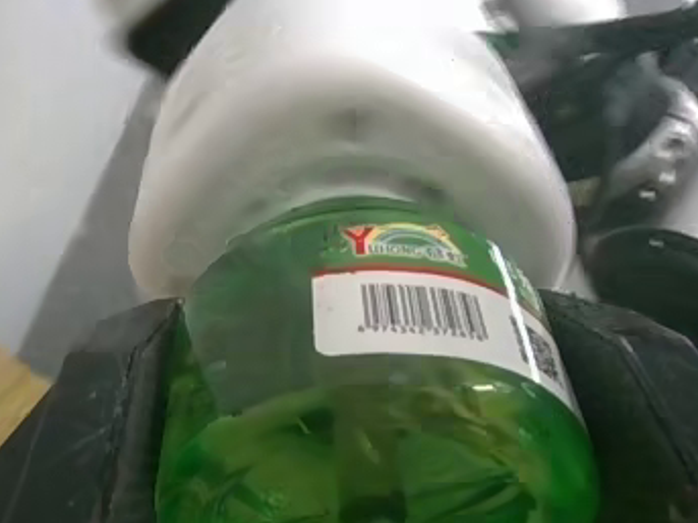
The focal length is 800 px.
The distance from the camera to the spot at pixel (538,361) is 74 mm.
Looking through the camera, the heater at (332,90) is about 91 mm away.
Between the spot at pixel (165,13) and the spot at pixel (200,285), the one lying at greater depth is the spot at pixel (165,13).
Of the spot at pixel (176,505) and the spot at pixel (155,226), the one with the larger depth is the spot at pixel (155,226).
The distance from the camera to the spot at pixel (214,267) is 85 mm.
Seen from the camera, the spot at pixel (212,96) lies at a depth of 99 mm.
